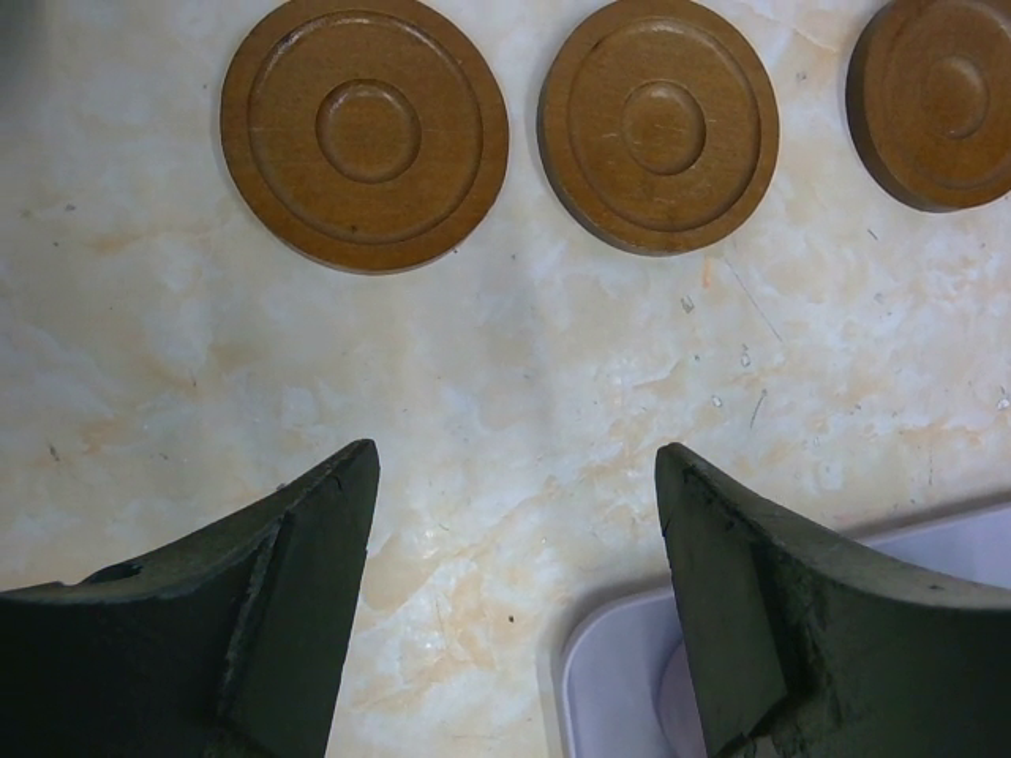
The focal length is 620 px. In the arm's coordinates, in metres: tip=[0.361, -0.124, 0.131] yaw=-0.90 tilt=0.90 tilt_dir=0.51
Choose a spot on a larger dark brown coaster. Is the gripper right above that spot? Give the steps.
Larger dark brown coaster: at (367, 125)
Spot straight below the gripper: (468, 429)
Offset right in the picture ~ -0.042 m
Offset up in the picture ~ 0.121 m
Picture right, in the arm's axes = (cos(yaw), sin(yaw)) = (cos(-0.90), sin(-0.90)) = (0.622, -0.783)
Picture up, in the arm's axes = (-sin(yaw), cos(yaw)) = (0.783, 0.622)
Move = offset right * picture right + offset up * picture up = -0.042 * (0.622, -0.783) + 0.121 * (0.783, 0.622) = (0.069, 0.108) m
Goal = tip + move = (0.361, -0.124) + (0.069, 0.108) = (0.430, -0.016) m
Length of the move = sqrt(0.069**2 + 0.108**2) = 0.128 m
Lined up (within 0.02 m)? 0.128 >= 0.02, so no
